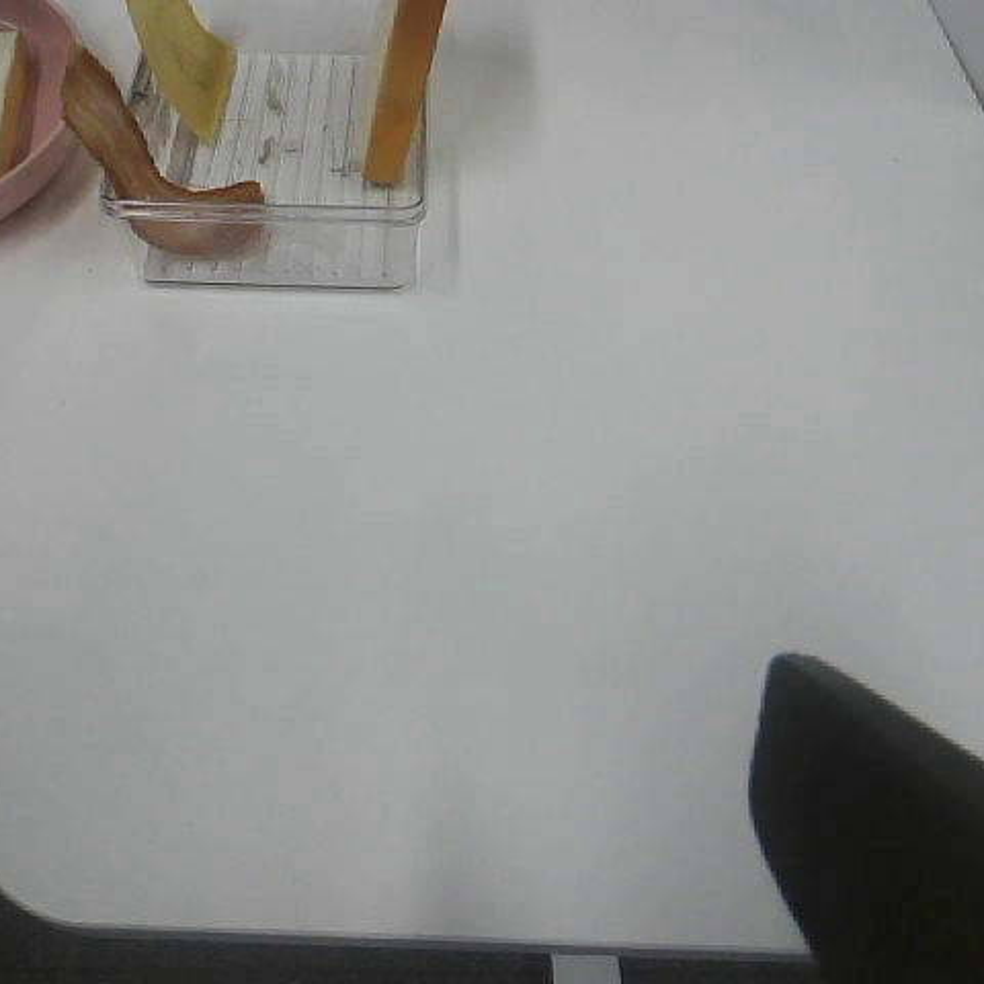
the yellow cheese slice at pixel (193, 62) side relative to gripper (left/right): left
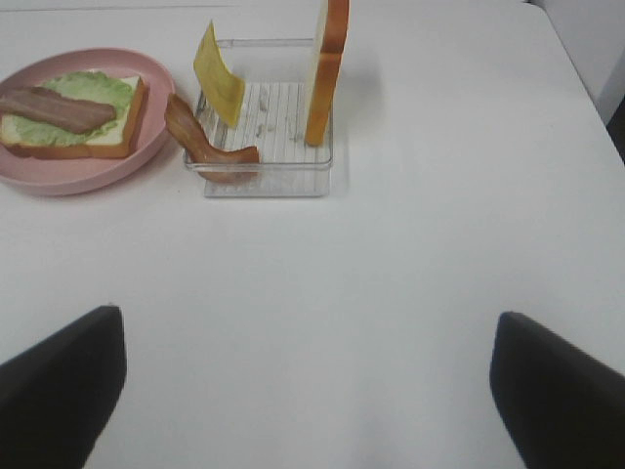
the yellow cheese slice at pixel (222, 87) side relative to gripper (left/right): left
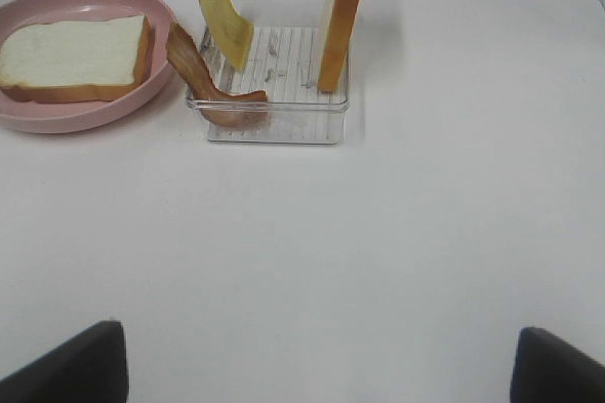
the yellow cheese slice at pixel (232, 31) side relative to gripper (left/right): left
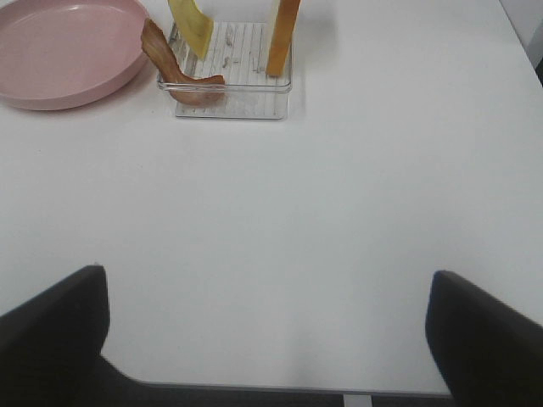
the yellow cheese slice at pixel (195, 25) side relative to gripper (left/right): left
